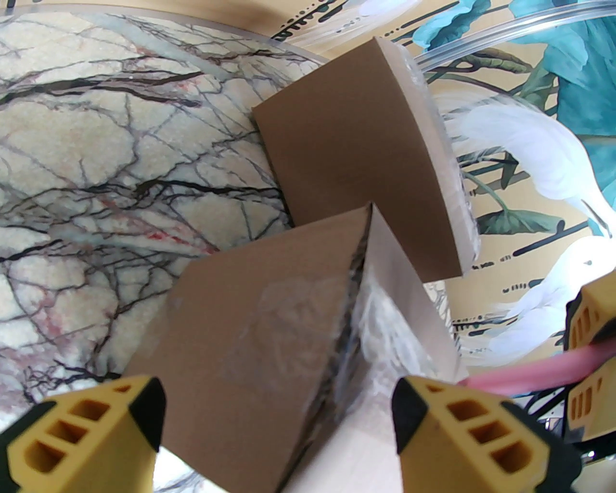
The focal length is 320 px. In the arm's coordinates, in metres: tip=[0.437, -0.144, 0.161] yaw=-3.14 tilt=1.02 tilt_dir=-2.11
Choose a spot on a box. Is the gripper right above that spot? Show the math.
Box: at (353, 134)
Going straight down, the gripper lands at: (125, 356)
Error right in the image ≈ 0.140 m
Error up in the image ≈ 0.191 m
Image right, in the arm's axes = (cos(yaw), sin(yaw)) = (cos(-3.14), sin(-3.14)) = (-1.000, -0.002)
Image up, in the arm's axes = (-sin(yaw), cos(yaw)) = (0.002, -1.000)
Move = error right × image right + error up × image up = 0.140 × (-1.000, -0.002) + 0.191 × (0.002, -1.000) = (-0.140, -0.191) m
New position = tip + move = (0.437, -0.144) + (-0.140, -0.191) = (0.297, -0.335) m
Distance to move = √((-0.140)² + (-0.191)²) = 0.237 m
Lined up (within 0.02 m)? 0.237 ≥ 0.02, so no
